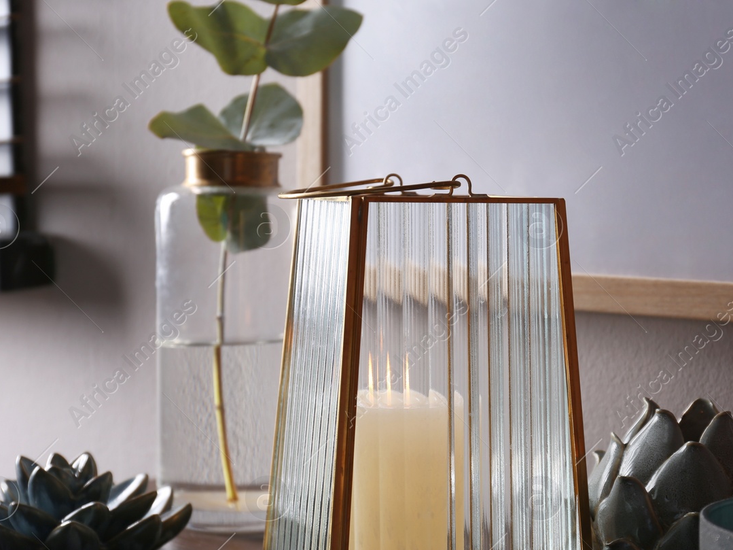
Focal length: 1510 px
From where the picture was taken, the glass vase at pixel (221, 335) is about 92.8 cm away.
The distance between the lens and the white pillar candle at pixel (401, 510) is 69.8 cm.
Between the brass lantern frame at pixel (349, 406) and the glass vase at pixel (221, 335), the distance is 26.1 cm.
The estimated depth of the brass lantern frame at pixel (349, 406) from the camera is 68.5 cm.
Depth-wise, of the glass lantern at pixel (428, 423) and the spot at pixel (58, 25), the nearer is the glass lantern at pixel (428, 423).
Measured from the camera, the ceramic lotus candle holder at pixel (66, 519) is 77.8 cm away.
